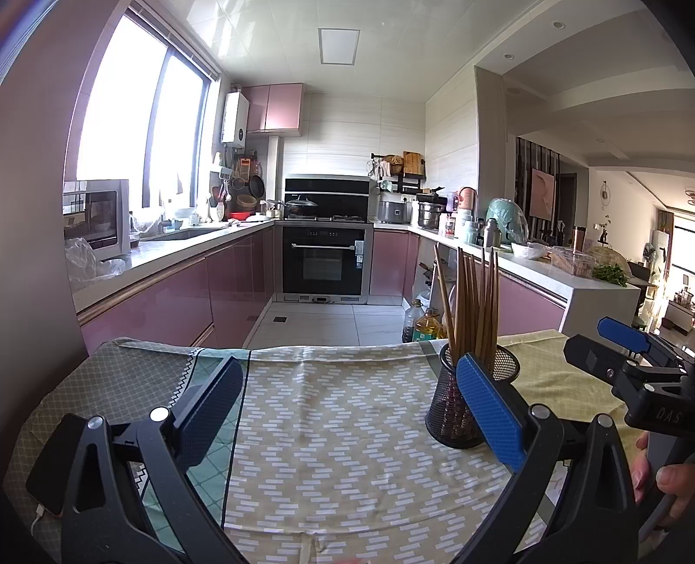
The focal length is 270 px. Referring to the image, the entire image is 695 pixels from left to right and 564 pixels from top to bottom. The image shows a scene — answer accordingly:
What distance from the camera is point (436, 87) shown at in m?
2.067

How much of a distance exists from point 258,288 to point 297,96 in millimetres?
1983

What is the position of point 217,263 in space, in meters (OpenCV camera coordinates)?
(-0.620, -0.080, 1.152)

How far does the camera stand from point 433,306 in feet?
6.089

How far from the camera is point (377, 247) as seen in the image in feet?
8.032

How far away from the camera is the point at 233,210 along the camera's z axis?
245.9 cm

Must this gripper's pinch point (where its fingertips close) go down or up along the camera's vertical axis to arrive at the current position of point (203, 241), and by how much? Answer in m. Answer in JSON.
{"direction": "up", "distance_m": 0.202}

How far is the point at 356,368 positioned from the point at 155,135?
6.354 feet

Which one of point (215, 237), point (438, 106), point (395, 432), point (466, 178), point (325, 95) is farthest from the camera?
point (325, 95)

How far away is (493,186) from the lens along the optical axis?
5.513ft

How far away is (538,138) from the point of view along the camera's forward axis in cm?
261.9

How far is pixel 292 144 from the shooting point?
2624mm

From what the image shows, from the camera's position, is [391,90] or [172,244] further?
[391,90]

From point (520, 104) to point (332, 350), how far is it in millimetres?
3211

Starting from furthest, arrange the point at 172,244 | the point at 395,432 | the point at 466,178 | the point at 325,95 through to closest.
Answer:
the point at 325,95 → the point at 466,178 → the point at 172,244 → the point at 395,432

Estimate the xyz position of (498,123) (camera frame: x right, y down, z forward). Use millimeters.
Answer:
(1141, -1202, 1546)

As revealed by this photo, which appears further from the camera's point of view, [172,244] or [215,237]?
[215,237]

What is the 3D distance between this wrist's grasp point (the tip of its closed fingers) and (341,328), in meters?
2.004

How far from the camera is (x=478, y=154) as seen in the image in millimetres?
1609

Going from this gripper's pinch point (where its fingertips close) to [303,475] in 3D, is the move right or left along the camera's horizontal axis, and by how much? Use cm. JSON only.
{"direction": "left", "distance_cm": 4.2}

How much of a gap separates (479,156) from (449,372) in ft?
6.205

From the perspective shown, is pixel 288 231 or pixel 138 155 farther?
pixel 288 231

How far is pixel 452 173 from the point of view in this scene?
2070 millimetres

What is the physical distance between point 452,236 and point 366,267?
36.49 inches

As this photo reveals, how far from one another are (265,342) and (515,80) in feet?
10.261

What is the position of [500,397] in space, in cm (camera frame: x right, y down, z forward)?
(5.2, 4.0, 7.5)

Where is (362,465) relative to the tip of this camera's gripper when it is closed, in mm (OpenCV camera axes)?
(13, 146, 85)
